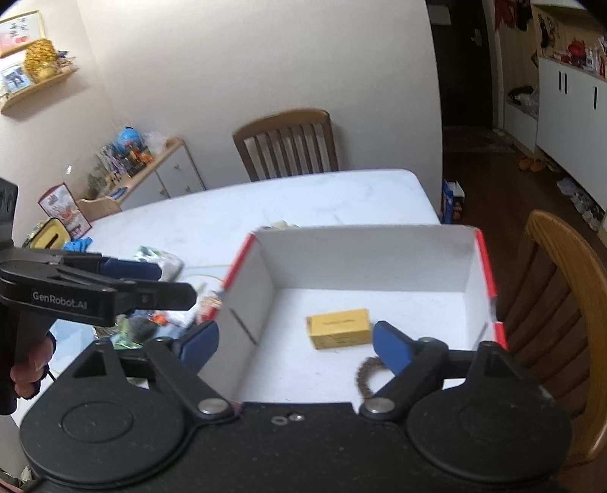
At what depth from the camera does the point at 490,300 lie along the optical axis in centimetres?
20.7

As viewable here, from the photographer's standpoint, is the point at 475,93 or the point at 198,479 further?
the point at 475,93

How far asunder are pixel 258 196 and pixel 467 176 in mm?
1860

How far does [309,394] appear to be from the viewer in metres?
0.29

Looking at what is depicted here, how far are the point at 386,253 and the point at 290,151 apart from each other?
1.08 meters

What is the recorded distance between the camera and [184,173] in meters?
1.33

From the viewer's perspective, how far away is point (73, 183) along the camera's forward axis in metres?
0.89

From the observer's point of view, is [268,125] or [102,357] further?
[268,125]

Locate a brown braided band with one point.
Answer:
(365, 376)

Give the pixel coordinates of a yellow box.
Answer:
(338,328)

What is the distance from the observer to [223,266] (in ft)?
1.64

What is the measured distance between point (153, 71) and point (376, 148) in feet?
3.91

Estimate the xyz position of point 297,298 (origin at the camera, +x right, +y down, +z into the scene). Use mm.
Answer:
(0, 57, 399)

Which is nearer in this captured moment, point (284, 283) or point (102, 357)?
point (102, 357)

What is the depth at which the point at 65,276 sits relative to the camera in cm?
12.1

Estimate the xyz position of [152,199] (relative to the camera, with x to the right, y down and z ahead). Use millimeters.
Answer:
(-627, -256, 1093)

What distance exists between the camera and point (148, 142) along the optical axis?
120.4 centimetres

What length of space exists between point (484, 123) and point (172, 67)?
2.89 metres

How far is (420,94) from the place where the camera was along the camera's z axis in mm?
1023
